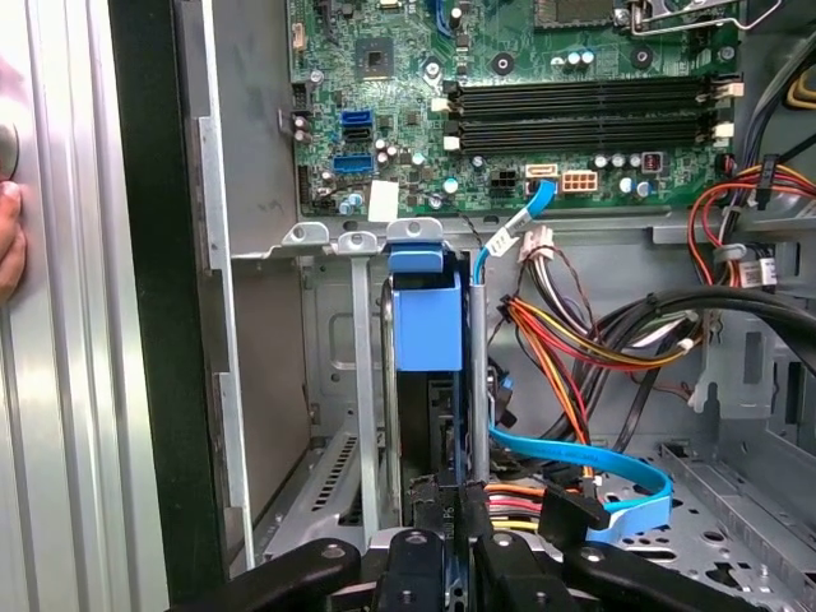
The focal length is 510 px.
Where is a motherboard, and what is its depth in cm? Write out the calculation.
Position in the image: (437, 107)
Endpoints: (293, 110), (732, 110)
Apparent size = 732 - 293 = 439 px
Physical size ≈ 23.3 cm
Distance from the camera = focal length × physical size / apparent size = 510 × 23.3 / 439 = 27.1 cm
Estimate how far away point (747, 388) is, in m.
0.251
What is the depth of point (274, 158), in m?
0.265
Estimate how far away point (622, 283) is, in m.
0.301
